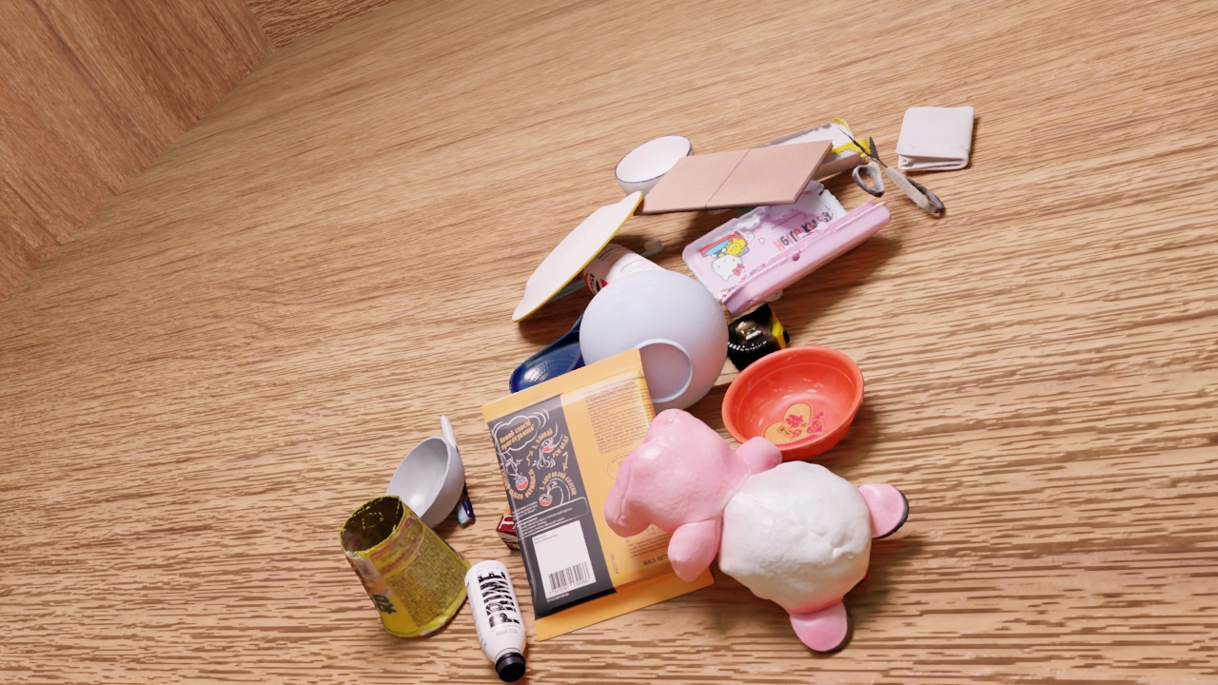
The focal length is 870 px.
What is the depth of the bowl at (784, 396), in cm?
79.7
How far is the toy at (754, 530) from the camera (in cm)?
68.5
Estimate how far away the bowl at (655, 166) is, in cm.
121.7
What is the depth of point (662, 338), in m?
0.809
